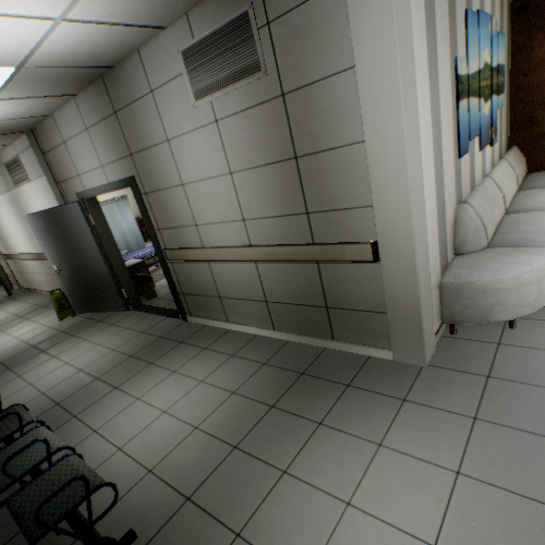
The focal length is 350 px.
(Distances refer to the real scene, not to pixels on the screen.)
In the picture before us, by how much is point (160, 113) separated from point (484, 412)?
13.5ft

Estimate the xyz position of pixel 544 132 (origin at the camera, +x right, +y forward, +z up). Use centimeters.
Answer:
(443, 592, 226)

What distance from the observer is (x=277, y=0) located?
2671mm

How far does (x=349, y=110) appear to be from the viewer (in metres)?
2.66

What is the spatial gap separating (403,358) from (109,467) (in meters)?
2.75

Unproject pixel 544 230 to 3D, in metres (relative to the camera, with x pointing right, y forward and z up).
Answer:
(2.82, 3.70, 0.42)

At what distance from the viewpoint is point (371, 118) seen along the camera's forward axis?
2.56 metres

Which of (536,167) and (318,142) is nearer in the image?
(318,142)

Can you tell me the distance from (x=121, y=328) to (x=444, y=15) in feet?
18.5

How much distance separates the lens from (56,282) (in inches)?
333

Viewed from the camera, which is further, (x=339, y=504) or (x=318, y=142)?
(x=318, y=142)

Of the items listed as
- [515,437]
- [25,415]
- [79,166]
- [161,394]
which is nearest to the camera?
[515,437]

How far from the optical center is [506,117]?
5.91 metres

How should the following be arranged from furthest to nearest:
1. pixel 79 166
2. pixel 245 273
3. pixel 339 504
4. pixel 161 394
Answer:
pixel 79 166 > pixel 245 273 > pixel 161 394 > pixel 339 504

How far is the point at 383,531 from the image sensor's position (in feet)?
6.16

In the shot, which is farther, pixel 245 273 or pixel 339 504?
pixel 245 273

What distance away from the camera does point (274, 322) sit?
13.5ft

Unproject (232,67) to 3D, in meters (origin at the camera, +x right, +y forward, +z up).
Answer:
(-0.34, 3.10, 1.74)

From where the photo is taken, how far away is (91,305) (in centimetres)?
667

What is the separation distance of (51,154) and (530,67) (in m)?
7.74

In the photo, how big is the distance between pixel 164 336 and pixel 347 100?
386 centimetres

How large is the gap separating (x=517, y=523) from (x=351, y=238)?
2.16 metres

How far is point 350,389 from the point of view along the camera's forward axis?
303 centimetres
